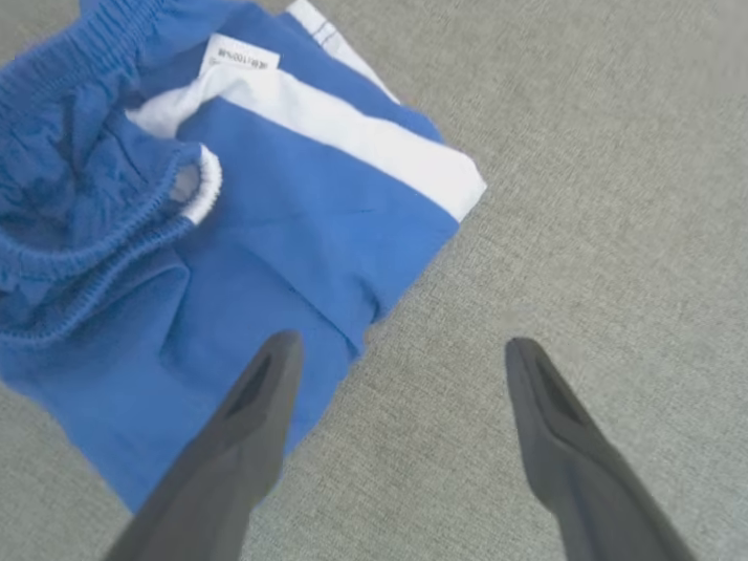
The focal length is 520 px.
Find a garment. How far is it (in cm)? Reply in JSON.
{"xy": [209, 205], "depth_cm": 16.6}
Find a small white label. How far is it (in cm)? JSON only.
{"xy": [227, 49], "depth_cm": 17.4}
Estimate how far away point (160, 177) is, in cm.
15.6
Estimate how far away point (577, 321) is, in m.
0.208
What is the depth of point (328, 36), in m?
0.210
